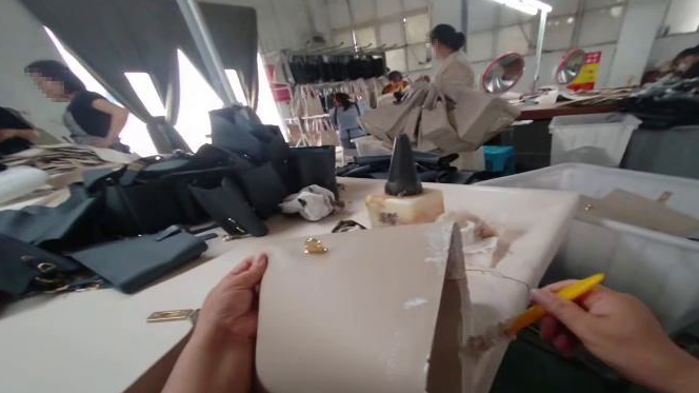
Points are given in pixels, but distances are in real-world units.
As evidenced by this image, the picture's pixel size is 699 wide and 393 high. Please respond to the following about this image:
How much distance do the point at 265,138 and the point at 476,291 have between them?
681 mm

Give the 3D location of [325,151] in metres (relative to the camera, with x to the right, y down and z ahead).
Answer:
(-0.063, -0.162, 0.997)

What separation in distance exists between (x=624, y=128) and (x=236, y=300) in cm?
295.4

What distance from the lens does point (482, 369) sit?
0.990 feet

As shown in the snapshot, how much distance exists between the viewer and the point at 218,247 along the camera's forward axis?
0.734 m

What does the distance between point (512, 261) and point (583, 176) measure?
1.053 metres

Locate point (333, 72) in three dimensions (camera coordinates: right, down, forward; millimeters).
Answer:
(-255, -2983, 6849)

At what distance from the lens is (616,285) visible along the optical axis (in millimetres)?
762

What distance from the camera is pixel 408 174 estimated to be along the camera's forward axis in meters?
0.601

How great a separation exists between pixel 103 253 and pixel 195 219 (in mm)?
258

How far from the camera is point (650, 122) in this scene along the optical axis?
8.238ft

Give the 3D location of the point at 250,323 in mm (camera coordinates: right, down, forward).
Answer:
(-88, 150, 284)

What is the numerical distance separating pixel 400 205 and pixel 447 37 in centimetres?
227.8

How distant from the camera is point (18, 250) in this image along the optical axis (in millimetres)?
635

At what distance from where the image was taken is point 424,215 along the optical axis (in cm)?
59.7

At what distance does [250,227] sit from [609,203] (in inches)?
45.82

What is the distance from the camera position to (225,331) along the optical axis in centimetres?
27.4

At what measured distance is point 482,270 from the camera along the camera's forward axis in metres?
0.485
